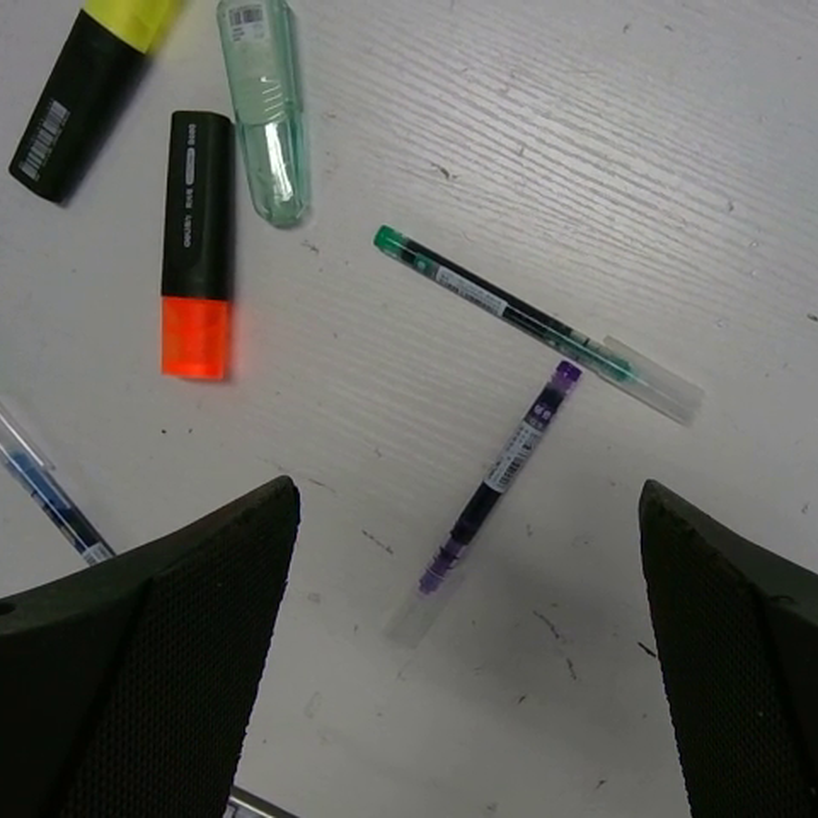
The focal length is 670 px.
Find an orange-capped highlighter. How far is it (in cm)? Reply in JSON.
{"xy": [196, 268], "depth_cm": 26.4}
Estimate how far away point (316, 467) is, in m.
0.286
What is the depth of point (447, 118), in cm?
25.7
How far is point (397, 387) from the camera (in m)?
0.276
